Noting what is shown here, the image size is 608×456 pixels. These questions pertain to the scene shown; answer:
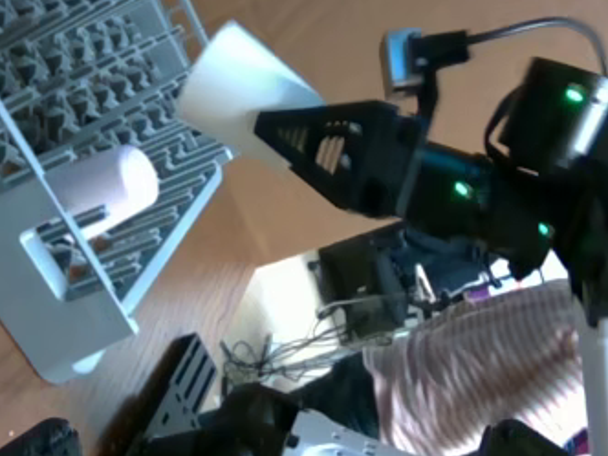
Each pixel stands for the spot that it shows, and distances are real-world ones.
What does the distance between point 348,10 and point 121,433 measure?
0.650 metres

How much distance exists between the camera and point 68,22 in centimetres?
61.3

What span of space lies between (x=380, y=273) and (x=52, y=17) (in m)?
3.093

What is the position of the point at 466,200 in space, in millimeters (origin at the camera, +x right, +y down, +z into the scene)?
(103, -18, 387)

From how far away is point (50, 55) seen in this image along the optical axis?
0.597 m

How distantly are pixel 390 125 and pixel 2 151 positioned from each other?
0.269 metres

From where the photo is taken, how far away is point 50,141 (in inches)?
22.54

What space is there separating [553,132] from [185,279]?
1.671ft

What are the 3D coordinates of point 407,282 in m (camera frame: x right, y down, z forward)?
(0.600, 0.322, 3.504)

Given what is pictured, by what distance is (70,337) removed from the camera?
0.459 metres

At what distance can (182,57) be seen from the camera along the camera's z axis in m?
0.838

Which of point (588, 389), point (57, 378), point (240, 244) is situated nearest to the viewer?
point (588, 389)

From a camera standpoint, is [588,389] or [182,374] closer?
[588,389]

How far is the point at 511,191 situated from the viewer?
0.390 meters

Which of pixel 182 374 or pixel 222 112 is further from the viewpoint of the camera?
pixel 182 374

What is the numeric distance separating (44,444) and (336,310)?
352.5 centimetres

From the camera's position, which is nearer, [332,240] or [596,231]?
[596,231]

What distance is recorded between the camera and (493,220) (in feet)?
1.282

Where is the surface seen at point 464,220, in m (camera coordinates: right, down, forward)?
(0.103, -0.005, 0.391)

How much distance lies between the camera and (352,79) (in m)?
0.909

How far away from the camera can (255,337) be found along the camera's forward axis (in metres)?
2.801

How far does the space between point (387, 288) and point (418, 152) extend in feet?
10.568

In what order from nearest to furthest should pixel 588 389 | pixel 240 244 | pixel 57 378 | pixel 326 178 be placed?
pixel 326 178, pixel 588 389, pixel 57 378, pixel 240 244
